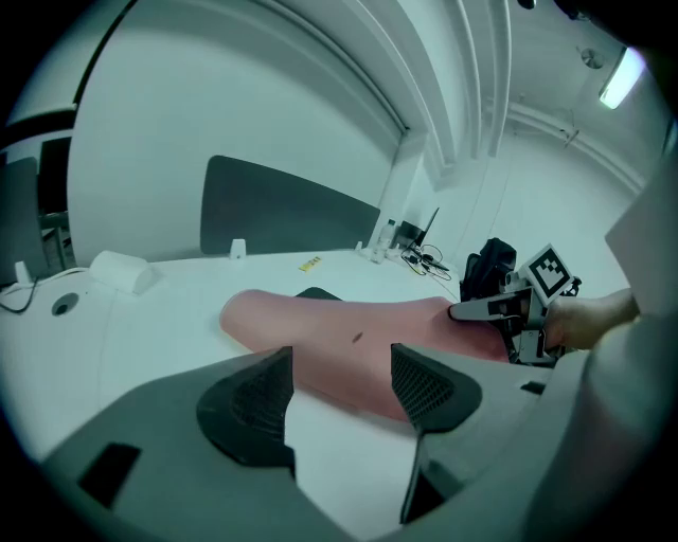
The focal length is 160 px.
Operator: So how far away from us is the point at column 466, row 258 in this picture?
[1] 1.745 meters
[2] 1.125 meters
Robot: [1] 1.745 meters
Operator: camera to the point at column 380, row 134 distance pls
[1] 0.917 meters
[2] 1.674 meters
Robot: [1] 0.917 meters
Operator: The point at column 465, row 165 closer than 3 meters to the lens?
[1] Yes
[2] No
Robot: [1] Yes
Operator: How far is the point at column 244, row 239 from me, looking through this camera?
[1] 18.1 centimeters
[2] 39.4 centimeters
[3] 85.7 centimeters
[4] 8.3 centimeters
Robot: [2] 39.4 centimeters
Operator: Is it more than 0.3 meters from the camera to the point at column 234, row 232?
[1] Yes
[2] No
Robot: [1] Yes
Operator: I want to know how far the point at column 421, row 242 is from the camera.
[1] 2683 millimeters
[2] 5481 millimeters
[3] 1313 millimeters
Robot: [3] 1313 millimeters
